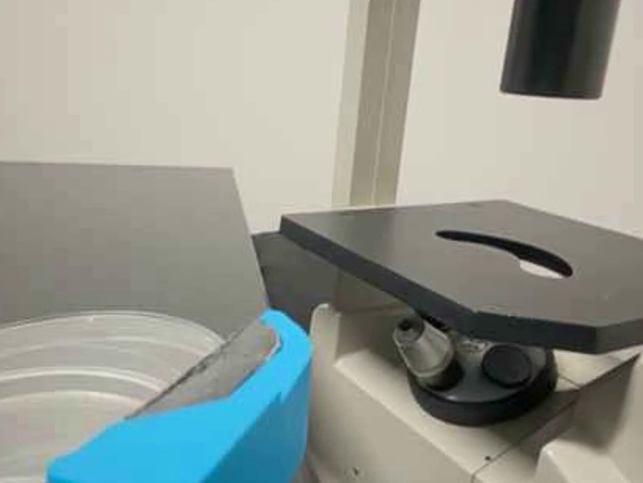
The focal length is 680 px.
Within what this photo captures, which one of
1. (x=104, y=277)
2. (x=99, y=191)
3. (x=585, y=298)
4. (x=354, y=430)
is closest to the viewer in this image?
(x=585, y=298)

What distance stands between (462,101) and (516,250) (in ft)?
2.276

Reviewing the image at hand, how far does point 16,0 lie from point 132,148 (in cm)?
25.7

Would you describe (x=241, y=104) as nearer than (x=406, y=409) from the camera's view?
No

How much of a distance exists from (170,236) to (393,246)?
15.3 centimetres

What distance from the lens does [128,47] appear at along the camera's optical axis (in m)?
1.005

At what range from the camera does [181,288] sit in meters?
0.338

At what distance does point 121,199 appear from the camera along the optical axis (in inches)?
20.48

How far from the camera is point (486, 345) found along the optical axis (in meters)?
0.366

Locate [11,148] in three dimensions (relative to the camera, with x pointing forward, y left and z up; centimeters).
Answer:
(103.0, 47.2, 14.1)

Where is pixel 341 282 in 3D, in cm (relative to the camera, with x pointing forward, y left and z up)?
(41.7, -1.2, -2.5)

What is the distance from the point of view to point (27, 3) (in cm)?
97.6

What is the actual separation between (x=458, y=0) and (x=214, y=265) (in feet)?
2.450

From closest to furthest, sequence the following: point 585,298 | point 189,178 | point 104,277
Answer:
point 585,298
point 104,277
point 189,178

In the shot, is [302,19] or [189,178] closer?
[189,178]

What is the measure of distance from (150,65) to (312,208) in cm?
32.8

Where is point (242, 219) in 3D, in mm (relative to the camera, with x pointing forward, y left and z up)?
(484, 56, 16)

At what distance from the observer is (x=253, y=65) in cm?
102.8

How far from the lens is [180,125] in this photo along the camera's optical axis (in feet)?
3.419

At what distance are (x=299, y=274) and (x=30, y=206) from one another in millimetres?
388

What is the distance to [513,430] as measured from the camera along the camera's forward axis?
341 millimetres

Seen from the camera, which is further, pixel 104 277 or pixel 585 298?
pixel 104 277

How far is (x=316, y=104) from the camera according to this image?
1053 millimetres
